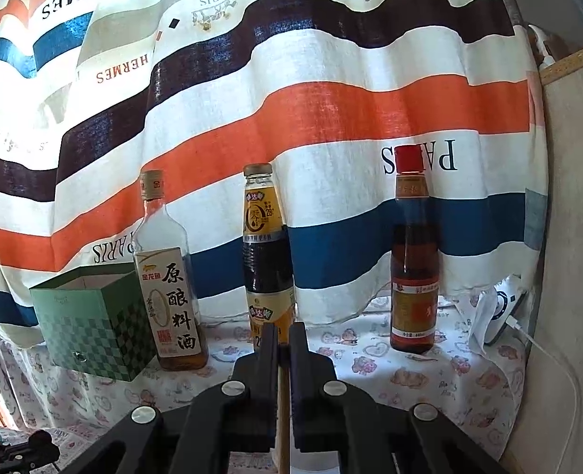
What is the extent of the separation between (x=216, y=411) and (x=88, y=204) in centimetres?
42.4

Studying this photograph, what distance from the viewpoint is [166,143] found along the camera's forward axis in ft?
1.108

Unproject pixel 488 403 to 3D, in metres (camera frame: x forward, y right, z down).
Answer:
(0.286, 0.279, 0.225)

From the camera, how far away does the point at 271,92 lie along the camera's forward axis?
0.895 ft

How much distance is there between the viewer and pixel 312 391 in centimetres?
7.5

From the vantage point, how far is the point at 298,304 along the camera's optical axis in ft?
1.038

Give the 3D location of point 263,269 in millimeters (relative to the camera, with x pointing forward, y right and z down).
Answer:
(328, -31, 37)

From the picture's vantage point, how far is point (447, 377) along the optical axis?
29.0cm

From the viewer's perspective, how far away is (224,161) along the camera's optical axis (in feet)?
1.135

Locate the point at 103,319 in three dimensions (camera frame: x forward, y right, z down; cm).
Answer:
(28.7, -22.7, 9.7)

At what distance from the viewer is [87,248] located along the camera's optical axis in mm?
411

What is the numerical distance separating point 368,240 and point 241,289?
0.593ft

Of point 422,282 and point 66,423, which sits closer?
point 422,282

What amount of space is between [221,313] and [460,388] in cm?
34.1

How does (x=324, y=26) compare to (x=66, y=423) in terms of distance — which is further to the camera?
(x=66, y=423)

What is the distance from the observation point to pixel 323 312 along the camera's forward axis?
0.299 m

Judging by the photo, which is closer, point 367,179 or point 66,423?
point 367,179

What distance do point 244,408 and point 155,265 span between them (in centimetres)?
28.4

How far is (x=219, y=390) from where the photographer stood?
72 mm

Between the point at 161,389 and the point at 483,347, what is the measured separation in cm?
43.1

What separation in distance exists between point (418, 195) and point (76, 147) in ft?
1.510
